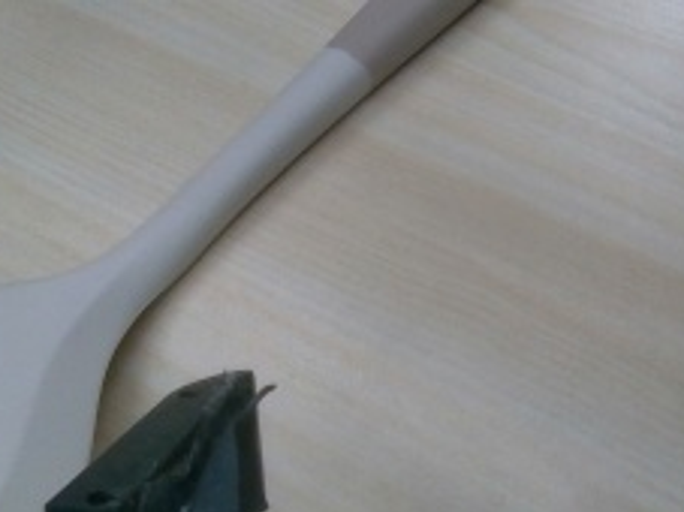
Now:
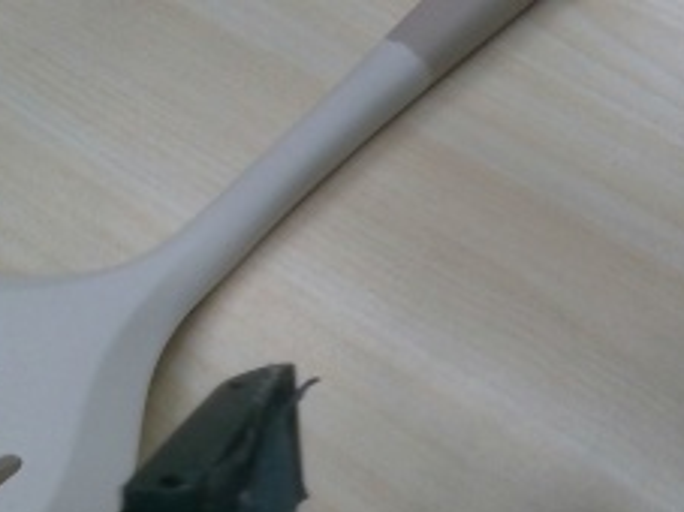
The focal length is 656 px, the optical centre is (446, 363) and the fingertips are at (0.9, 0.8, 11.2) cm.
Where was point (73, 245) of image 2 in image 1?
[25, 257]
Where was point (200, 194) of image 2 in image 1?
[151, 202]
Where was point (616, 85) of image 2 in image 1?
[549, 81]
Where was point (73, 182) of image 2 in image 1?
[25, 197]
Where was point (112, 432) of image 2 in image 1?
[63, 427]
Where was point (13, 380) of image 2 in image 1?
out of view
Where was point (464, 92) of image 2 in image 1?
[406, 95]
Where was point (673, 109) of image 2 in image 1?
[605, 99]
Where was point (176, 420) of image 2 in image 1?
[130, 418]
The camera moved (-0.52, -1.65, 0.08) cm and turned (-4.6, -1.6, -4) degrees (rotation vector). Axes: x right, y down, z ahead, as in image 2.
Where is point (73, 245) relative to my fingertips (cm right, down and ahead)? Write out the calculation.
In image 1: (25, 257)
Lens distortion: small
With the camera's turn undone = (25, 257) rotated by (4.6, 1.6, 4) degrees = (53, 176)
Shift in y = 176 − 245 = -69 px
Pixels from centre = 176 − 363 = -187 px
Depth = (focal length × move down − pixels from centre × move ahead) ÷ shift = (656 × (-1.65) − (-187) × 0.08) ÷ (-69) = (-1082.4 − (-14.96)) ÷ (-69) = -1067.44 ÷ (-69) = 15.5 cm
Right of the camera = (x − centre x) × depth ÷ focal length = (73 − 446) × 15.5 ÷ 656 = -8.8 cm
Down from the camera = (y − centre y) × depth ÷ focal length = (245 − 363) × 15.5 ÷ 656 = -2.8 cm
From the fingertips = (right, down, depth) − fingertips = (-8.8, -2.8, 15.5) − (0.9, 0.8, 11.2) = (-9.7, -3.6, 4.3) cm
Between the fingers? no
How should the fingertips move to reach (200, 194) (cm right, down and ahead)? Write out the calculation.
In image 1: (151, 202)
Lens distortion: small
With the camera's turn undone = (151, 202) rotated by (4.6, 1.6, 4) degrees = (180, 127)
Shift in y = 127 − 194 = -67 px
Pixels from centre = 127 − 363 = -236 px
Depth = (focal length × move down − pixels from centre × move ahead) ÷ shift = (656 × (-1.65) − (-236) × 0.08) ÷ (-67) = (-1082.4 − (-18.88)) ÷ (-67) = -1063.52 ÷ (-67) = 15.9 cm
Right of the camera = (x − centre x) × depth ÷ focal length = (200 − 446) × 15.9 ÷ 656 = -6.0 cm
Down from the camera = (y − centre y) × depth ÷ focal length = (194 − 363) × 15.9 ÷ 656 = -4.1 cm
From the fingertips = (right, down, depth) − fingertips = (-6.0, -4.1, 15.9) − (0.9, 0.8, 11.2) = (-6.9, -4.9, 4.7) cm
Between the fingers? no
